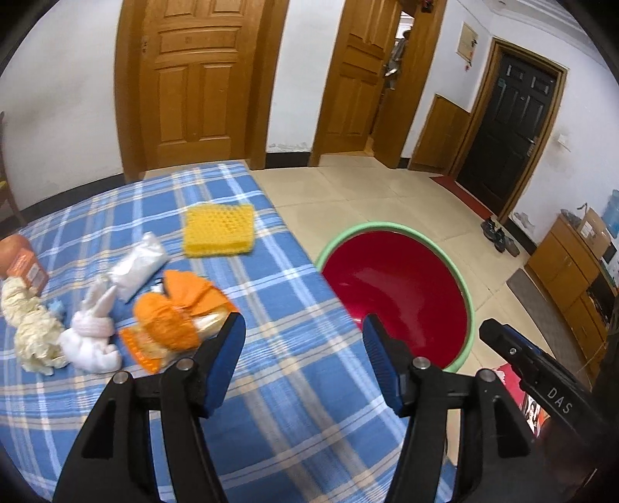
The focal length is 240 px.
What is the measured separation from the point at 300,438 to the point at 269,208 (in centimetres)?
26.7

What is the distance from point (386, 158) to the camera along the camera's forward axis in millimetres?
2115

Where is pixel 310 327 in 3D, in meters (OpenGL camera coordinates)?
(0.003, -0.063, -0.203)

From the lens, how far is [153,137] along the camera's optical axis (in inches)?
48.61

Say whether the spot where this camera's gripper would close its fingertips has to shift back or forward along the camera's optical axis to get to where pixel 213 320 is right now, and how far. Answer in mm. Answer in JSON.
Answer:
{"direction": "forward", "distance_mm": 40}

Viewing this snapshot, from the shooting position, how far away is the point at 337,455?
5.00 inches

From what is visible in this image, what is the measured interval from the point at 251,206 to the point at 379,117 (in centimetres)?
240.4

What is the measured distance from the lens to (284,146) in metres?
1.533

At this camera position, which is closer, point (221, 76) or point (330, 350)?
point (330, 350)

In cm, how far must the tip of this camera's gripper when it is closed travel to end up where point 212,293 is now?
8.7

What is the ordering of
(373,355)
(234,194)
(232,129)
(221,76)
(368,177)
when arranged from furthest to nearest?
(368,177) > (232,129) > (221,76) > (234,194) > (373,355)

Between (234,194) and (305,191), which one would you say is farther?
(305,191)

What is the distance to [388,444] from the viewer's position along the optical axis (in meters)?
0.135

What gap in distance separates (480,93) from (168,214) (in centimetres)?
308.4

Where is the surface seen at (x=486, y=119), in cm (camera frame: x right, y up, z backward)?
(205.5, 156.4, -179.5)

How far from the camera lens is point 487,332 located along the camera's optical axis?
0.442 ft

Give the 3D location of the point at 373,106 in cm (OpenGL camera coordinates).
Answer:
(66.1, 148.8, -196.1)

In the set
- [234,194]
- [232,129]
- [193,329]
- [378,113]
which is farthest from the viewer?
[378,113]

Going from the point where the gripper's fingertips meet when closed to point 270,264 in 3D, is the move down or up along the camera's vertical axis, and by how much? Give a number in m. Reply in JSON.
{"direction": "up", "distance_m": 0.026}

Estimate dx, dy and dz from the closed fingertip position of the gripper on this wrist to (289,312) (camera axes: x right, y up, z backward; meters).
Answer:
(-0.015, -0.016, -0.080)

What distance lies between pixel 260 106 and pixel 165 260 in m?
1.393

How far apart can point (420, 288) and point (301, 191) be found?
118.9 cm

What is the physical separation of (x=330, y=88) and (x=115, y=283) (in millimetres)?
1673

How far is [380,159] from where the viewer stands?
2158 mm

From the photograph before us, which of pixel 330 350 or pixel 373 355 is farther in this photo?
pixel 330 350

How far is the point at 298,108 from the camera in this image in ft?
4.453

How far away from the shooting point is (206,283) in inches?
6.87
